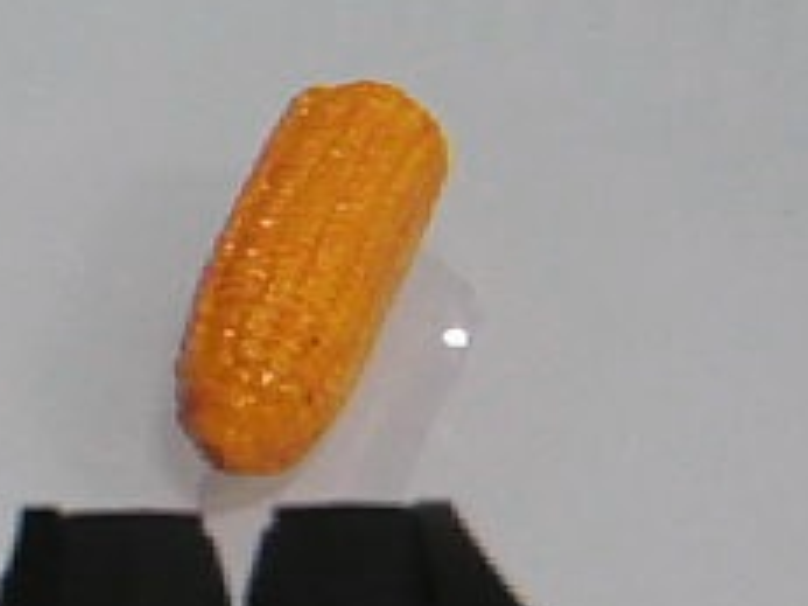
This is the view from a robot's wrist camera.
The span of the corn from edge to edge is 4.2 cm.
